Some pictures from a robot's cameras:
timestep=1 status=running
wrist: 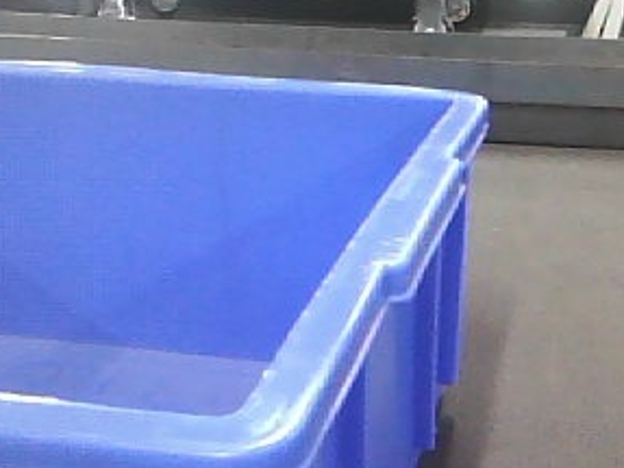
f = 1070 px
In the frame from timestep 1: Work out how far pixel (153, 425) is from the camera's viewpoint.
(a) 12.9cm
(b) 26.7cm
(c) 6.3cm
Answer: b
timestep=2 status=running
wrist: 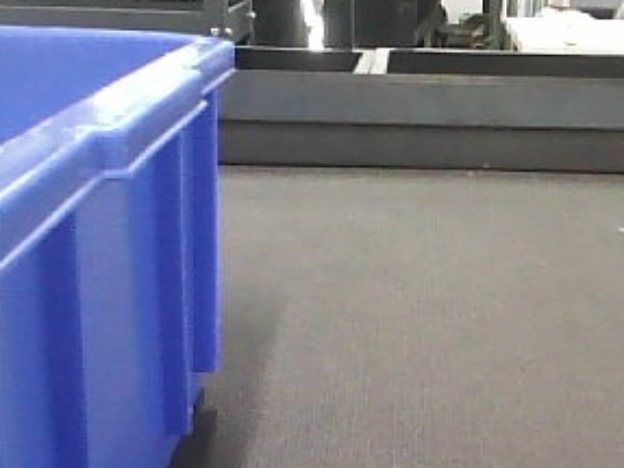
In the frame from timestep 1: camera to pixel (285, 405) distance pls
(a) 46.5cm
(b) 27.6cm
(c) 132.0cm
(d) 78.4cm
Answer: b
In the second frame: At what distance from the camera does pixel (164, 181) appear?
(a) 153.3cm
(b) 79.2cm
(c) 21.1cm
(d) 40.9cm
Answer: d
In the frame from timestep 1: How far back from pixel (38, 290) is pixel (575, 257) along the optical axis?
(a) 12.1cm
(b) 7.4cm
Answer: a
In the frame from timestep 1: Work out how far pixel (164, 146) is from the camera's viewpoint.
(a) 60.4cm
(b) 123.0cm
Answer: a
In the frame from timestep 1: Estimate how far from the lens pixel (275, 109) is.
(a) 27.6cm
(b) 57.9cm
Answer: b
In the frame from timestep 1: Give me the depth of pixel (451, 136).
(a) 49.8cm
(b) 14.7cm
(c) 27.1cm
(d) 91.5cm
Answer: a
